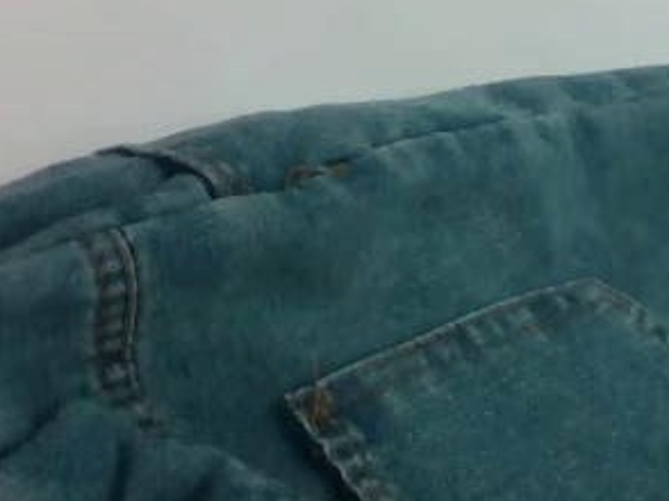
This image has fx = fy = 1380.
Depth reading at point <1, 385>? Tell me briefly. Roughly 23.7 cm.
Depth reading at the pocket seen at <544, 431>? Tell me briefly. Roughly 32.2 cm.
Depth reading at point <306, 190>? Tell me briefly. Roughly 30.7 cm.
